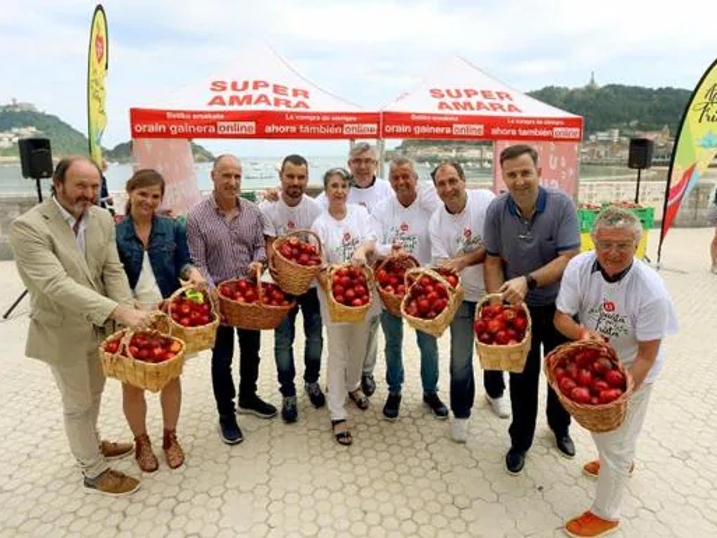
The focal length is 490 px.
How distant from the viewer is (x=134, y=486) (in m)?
3.04

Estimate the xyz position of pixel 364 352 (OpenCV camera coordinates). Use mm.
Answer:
(44, 640, 3777)

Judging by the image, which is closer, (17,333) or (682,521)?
(682,521)

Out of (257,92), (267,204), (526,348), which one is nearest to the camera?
(526,348)

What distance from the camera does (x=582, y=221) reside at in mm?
8388

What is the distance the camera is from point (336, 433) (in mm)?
3544

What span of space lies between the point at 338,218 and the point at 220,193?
83 cm

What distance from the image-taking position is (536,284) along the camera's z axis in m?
2.81

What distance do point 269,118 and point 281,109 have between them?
22cm

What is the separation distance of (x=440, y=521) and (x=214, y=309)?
1802 millimetres

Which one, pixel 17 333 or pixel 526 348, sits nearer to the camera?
pixel 526 348

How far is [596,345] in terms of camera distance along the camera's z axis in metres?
2.29

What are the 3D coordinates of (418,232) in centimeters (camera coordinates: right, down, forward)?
(44, -27, 364)

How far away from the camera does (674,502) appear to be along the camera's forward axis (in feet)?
9.38

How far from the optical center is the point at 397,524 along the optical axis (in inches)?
108

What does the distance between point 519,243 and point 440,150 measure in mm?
7009

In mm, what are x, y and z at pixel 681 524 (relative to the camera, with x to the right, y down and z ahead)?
(1764, 1396, 2677)

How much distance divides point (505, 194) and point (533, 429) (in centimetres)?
152

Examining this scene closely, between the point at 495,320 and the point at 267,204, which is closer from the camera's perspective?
the point at 495,320

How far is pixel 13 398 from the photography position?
13.9 feet

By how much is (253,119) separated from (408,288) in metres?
4.82

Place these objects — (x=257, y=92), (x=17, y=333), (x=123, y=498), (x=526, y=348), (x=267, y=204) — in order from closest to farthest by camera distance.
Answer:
1. (x=526, y=348)
2. (x=123, y=498)
3. (x=267, y=204)
4. (x=17, y=333)
5. (x=257, y=92)

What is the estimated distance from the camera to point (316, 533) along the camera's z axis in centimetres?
269
